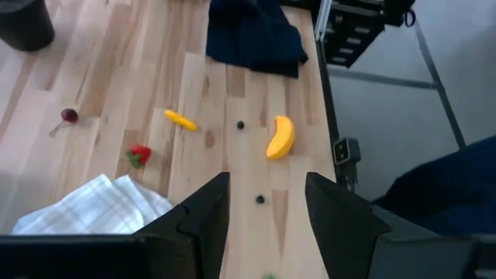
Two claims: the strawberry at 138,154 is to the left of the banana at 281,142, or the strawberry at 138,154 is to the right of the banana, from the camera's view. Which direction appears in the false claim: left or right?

right

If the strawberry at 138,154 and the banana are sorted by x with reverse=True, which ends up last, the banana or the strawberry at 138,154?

the strawberry

